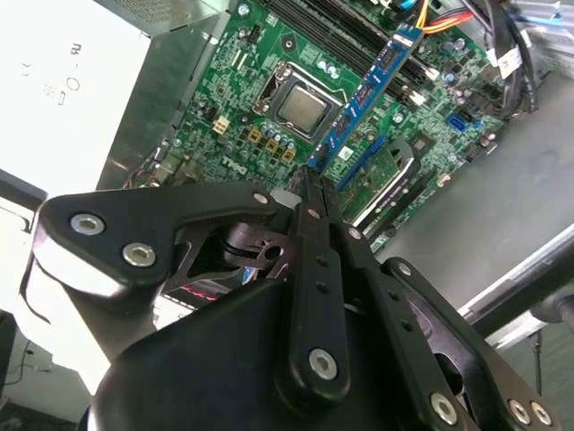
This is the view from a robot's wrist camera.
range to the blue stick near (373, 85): 7 in.
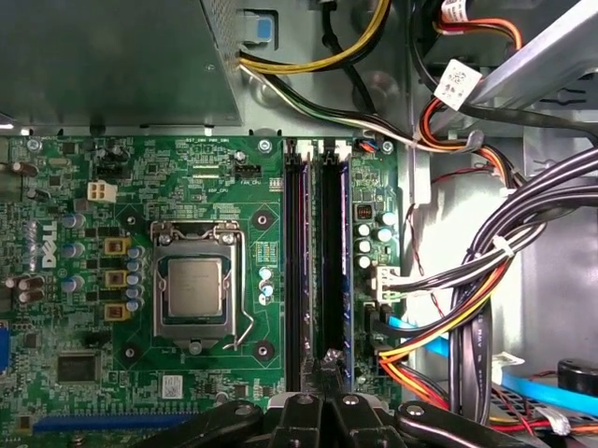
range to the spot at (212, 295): 8 in.
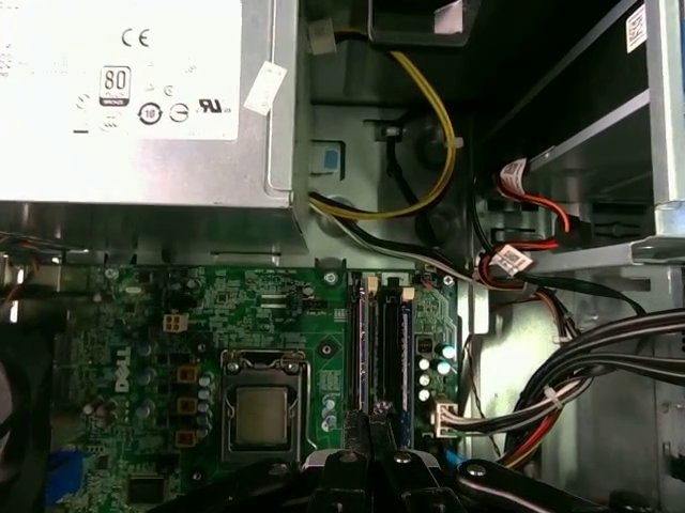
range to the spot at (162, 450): 10 in.
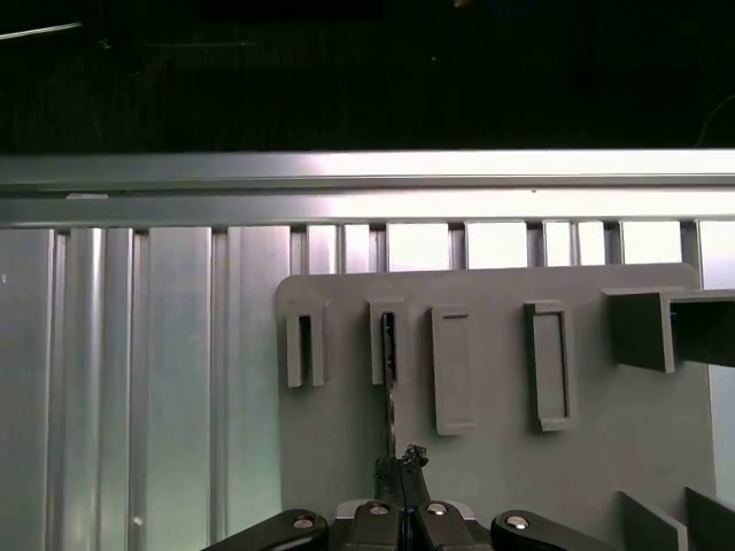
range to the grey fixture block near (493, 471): 8 in.
